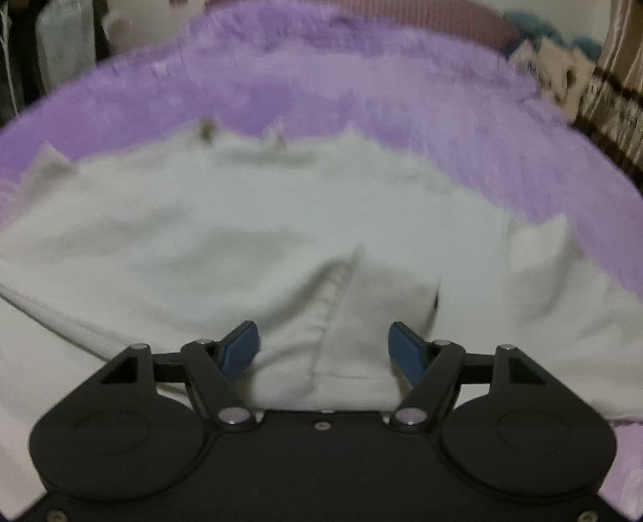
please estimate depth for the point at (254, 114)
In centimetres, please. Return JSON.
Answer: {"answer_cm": 39.0}
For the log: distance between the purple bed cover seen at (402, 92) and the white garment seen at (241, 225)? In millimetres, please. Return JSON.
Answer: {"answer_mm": 577}
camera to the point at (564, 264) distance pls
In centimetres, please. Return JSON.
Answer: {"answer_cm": 18.9}
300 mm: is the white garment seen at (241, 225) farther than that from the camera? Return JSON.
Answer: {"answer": false}
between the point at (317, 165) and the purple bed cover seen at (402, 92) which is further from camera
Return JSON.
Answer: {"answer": "purple bed cover seen at (402, 92)"}
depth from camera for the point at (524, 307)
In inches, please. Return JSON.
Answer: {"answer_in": 7.1}
